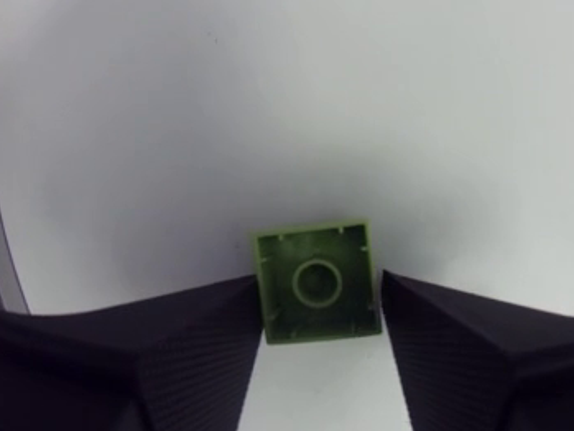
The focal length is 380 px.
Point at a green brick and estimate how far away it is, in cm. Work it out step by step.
Location: (314, 267)
Endpoints: (308, 226), (324, 339)
Size in the image = √((324 − 308)² + (339 − 226)²) = 114 px
Real size ≈ 3.8 cm
Distance = focal length × real size / size in the image = 380 × 3.8 / 114 = 12.7 cm
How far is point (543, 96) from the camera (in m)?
0.12
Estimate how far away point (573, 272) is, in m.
0.11
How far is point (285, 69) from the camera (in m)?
0.13
